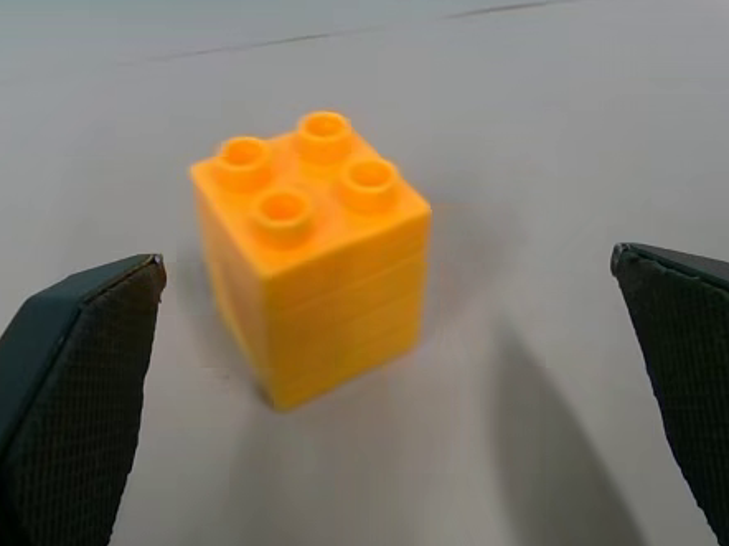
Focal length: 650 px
Query: Checking: how far is the spot at (235, 442) from my camera right now? Measure in mm. Reply in plain English.
Result: In this image, the depth of the spot at (235, 442) is roughly 113mm.
Query: closest to cam between the spot at (719, 503) and the spot at (399, 241)? Reply in plain English.
Result: Checking the spot at (719, 503) against the spot at (399, 241), the one with less depth is the spot at (719, 503).
Query: What's the distance to the spot at (144, 276) from the camera position? Measure in mm. Reply in plain English.
Result: The range from the camera to the spot at (144, 276) is 96mm.
Query: In the actual world, the spot at (457, 312) is how far from the spot at (399, 241)? Measure in mm. Reply in plain English.
Result: As the crow flies, the spot at (457, 312) to the spot at (399, 241) is 37mm.
Query: Depth reading at the spot at (292, 165)? Measure in mm. Reply in plain English.
Result: Looking through the camera, the spot at (292, 165) is about 111mm away.
